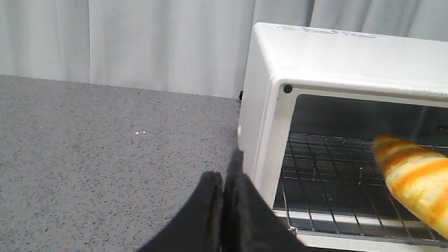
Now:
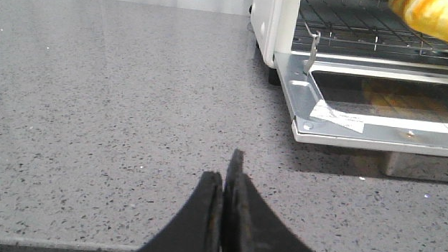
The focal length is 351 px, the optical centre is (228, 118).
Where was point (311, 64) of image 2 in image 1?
hidden
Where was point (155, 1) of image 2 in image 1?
[145, 86]
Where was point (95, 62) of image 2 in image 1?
[77, 213]
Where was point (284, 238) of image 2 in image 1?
on the gripper
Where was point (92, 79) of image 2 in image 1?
[71, 247]
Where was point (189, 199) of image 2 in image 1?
on the gripper
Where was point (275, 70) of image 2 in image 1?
hidden
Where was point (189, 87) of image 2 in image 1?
hidden
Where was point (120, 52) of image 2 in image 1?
[103, 189]
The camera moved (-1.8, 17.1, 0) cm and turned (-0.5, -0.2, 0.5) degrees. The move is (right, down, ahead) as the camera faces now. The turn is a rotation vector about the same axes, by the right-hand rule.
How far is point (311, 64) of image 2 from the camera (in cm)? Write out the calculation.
Same point in image 1: hidden, so can't triangulate
Estimated depth ≈ 34.2 cm
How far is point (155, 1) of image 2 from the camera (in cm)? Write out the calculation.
Same point in image 1: (145, 86)
Lens distortion: small
Without the rotation = (145, 86) rotated by (0.5, 0.2, -0.5) degrees = (146, 84)
Shift in y = 84 − 1 = 83 px
Pixels from centre = 84 − 118 = -34 px
Depth = (focal length × move down − pixels from centre × move ahead) / shift = (351 × 17.1 − (-34) × 0) / 83 = (6002.1 − 0) / 83 = 6002.1 / 83 = 72.3 cm
